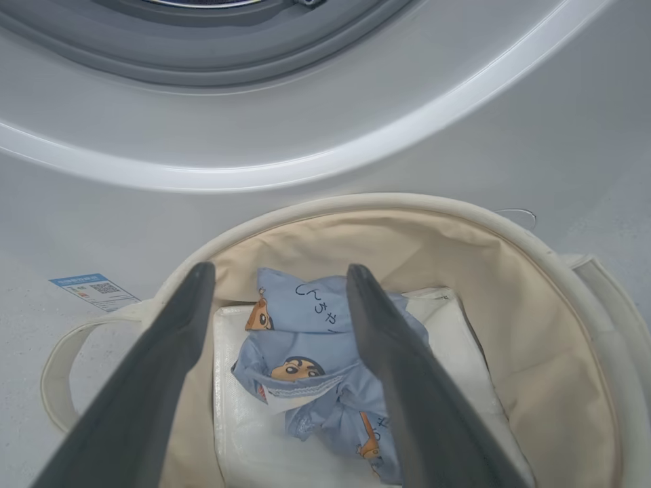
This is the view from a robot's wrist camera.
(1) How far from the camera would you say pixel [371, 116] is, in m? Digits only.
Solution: 0.244
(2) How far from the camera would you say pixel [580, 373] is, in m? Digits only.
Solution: 0.211
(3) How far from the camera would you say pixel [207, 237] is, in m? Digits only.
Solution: 0.314
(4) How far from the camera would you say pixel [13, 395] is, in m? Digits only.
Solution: 0.455
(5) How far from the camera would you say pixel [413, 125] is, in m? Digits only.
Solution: 0.252
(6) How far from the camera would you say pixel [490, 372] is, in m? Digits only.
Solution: 0.296
